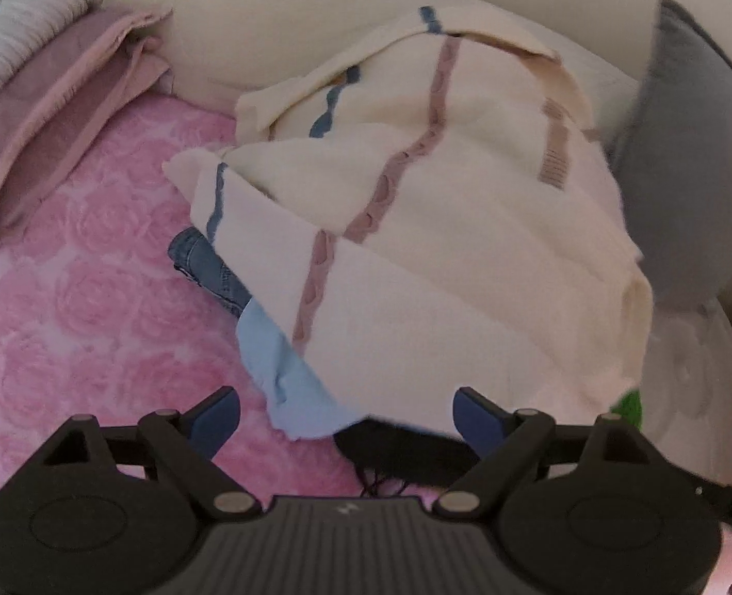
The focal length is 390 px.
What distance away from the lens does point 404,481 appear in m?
0.340

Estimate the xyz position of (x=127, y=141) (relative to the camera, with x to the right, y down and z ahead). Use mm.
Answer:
(-379, -254, 498)

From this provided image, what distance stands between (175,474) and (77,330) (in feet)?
1.403

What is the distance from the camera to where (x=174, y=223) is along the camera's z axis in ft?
1.460

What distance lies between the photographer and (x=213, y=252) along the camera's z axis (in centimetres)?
35.4

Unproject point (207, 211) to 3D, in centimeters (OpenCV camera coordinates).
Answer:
(-14.8, -8.1, 33.4)

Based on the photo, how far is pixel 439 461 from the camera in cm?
32.8

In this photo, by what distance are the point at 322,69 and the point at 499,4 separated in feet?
0.969

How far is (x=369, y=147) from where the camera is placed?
0.284 m

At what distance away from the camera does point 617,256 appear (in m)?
0.272

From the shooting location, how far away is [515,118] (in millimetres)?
291

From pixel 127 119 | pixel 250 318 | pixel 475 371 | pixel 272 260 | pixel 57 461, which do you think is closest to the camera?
pixel 57 461

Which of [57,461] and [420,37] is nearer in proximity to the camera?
[57,461]

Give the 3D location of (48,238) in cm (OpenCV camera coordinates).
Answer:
(-45.5, -8.9, 41.1)

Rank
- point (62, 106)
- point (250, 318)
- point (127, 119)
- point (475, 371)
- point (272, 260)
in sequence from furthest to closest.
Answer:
point (127, 119) > point (62, 106) > point (250, 318) > point (272, 260) > point (475, 371)

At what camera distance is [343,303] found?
0.847 feet

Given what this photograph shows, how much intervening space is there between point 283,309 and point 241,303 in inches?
3.12

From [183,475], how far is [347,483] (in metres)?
0.320

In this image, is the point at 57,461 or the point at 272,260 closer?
the point at 57,461

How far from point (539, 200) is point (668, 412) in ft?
1.498

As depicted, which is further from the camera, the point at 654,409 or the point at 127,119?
the point at 127,119

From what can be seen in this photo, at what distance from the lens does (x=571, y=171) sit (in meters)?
0.277

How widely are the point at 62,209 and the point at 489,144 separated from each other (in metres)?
0.571
